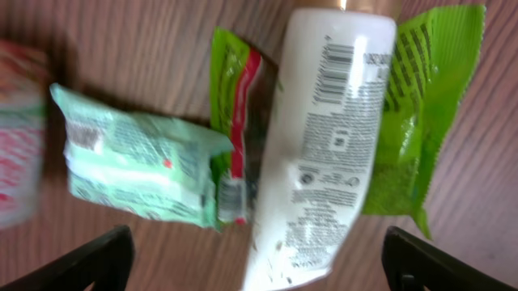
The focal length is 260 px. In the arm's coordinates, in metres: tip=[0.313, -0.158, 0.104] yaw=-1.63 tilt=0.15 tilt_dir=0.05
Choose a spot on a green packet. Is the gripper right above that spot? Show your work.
Green packet: at (139, 153)
Where the gripper would land: (258, 173)
Offset right in the image ≈ -0.079 m
Offset up in the image ≈ 0.006 m
Image right, in the arm's axes = (cos(yaw), sin(yaw)) = (cos(-1.63), sin(-1.63)) = (-0.059, -0.998)
Image up, in the arm's axes = (-sin(yaw), cos(yaw)) = (0.998, -0.059)
Move = offset right * image right + offset up * image up = -0.079 * (-0.059, -0.998) + 0.006 * (0.998, -0.059) = (0.011, 0.078) m
New position = tip + move = (0.313, -0.158) + (0.011, 0.078) = (0.324, -0.080) m
Length of the move = sqrt(0.011^2 + 0.078^2) = 0.079 m
Lined up (within 0.02 m)? 0.079 >= 0.02, so no
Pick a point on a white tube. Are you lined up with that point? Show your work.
White tube: at (338, 41)
Where the gripper would land: (258, 173)
Offset right in the image ≈ 0.035 m
Offset up in the image ≈ 0.072 m
Image right, in the arm's axes = (cos(yaw), sin(yaw)) = (cos(-1.63), sin(-1.63)) = (-0.059, -0.998)
Image up, in the arm's axes = (-sin(yaw), cos(yaw)) = (0.998, -0.059)
Move = offset right * image right + offset up * image up = 0.035 * (-0.059, -0.998) + 0.072 * (0.998, -0.059) = (0.070, -0.039) m
New position = tip + move = (0.313, -0.158) + (0.070, -0.039) = (0.383, -0.197) m
Length of the move = sqrt(0.070^2 + (-0.039)^2) = 0.080 m
Lined up (within 0.02 m)? 0.080 >= 0.02, so no
